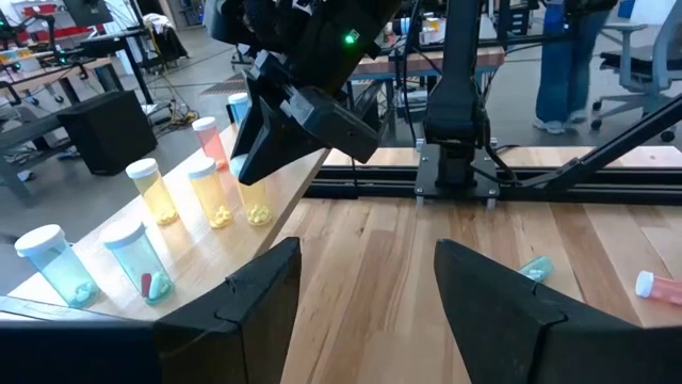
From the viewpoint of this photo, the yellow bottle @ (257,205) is 29cm away.
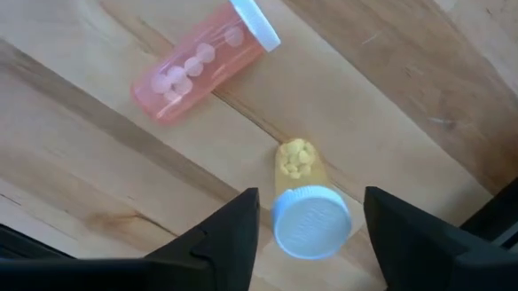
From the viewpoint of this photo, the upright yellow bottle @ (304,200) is 10cm away.
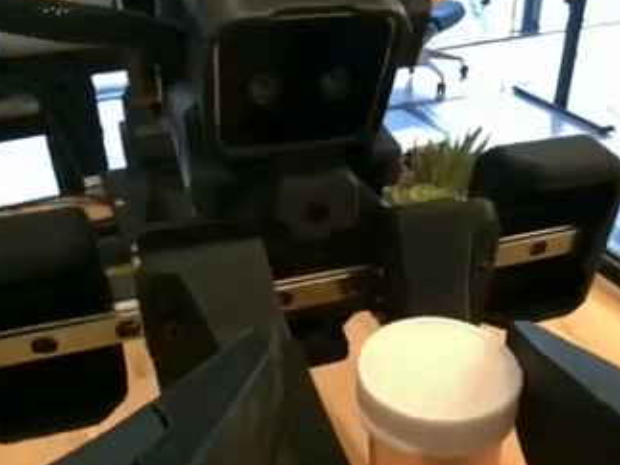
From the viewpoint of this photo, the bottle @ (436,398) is 10cm away.
